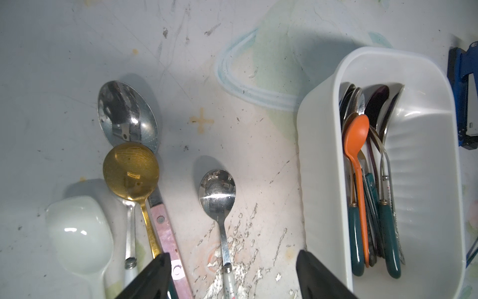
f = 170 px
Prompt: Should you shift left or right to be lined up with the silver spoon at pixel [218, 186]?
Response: Left.

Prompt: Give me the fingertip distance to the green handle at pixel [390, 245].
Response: 22 centimetres.

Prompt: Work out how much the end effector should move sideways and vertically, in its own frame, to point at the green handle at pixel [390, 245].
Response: 19 centimetres to the right and 9 centimetres down.

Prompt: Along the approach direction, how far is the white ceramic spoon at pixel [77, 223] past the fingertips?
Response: 3 centimetres.

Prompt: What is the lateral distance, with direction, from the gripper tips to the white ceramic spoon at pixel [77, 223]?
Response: 12 centimetres to the left.

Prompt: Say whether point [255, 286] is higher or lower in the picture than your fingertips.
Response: Lower.

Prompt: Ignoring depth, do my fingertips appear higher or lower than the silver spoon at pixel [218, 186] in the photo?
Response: Lower.

